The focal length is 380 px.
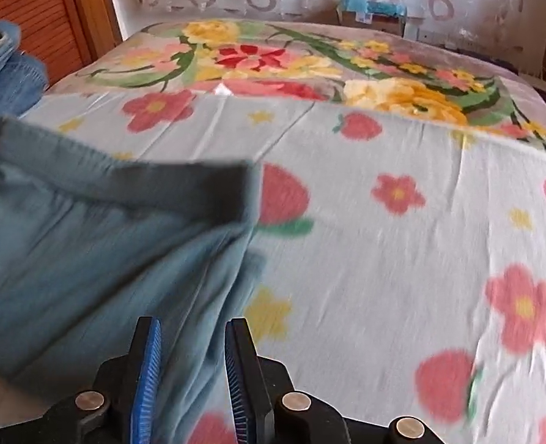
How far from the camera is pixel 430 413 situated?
137mm

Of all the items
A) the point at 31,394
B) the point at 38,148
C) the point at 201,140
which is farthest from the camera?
the point at 201,140

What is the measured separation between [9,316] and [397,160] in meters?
0.240

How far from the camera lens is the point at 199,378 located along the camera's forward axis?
14.5cm

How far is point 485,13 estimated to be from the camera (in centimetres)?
150.2

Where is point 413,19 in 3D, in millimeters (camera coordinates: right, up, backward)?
(731, 974, -1650)

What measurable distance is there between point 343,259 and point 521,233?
0.117 m

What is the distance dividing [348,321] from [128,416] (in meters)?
0.116

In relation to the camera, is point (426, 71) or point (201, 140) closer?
point (201, 140)

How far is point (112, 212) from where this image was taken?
0.661 feet

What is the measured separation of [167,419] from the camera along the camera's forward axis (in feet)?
0.433

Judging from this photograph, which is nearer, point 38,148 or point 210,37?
point 38,148

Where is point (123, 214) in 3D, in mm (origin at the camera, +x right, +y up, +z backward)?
(-80, 4, -201)

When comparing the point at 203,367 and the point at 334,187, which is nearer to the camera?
the point at 203,367

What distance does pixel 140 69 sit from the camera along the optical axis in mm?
993

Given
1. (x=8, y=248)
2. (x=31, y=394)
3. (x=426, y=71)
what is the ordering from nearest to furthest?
(x=31, y=394) < (x=8, y=248) < (x=426, y=71)

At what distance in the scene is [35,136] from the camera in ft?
0.704

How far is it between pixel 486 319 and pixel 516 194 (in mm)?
102

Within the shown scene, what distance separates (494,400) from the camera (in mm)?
138

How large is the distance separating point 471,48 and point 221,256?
1.999 m

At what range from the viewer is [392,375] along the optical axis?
0.489 feet

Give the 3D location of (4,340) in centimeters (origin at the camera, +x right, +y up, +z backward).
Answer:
(-12.7, -5.7, -14.9)

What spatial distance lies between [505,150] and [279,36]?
43.30 inches
